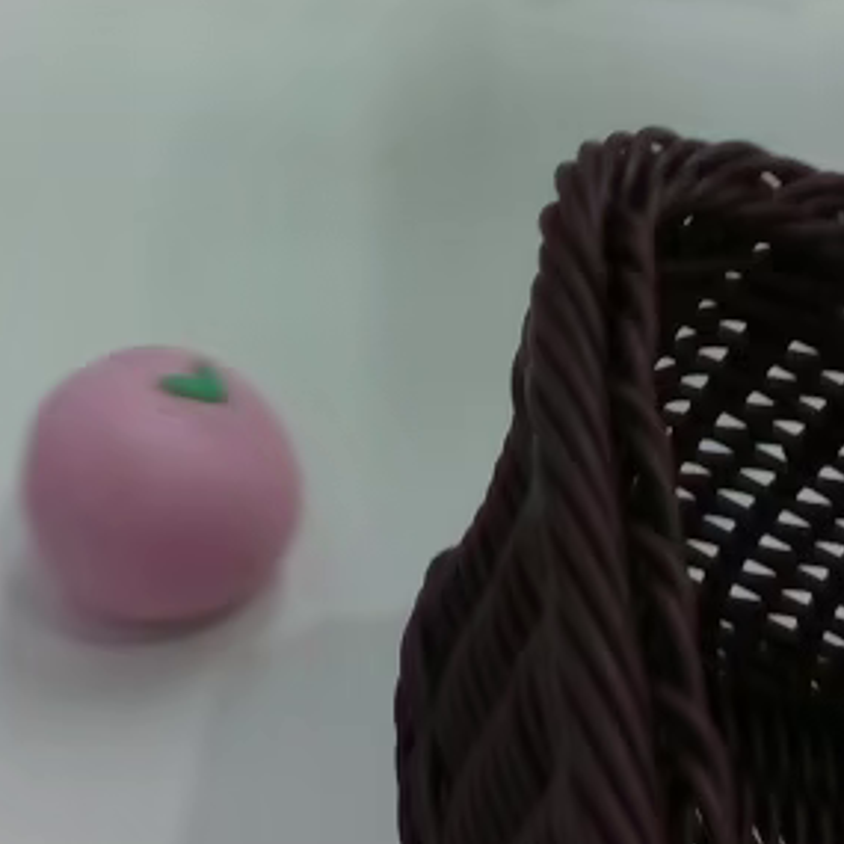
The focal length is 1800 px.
The span of the whole peach located at 164,487 from edge to edge is 2.5 in.
As far as I can tell, the whole peach located at 164,487 is 15.4 in from the camera.
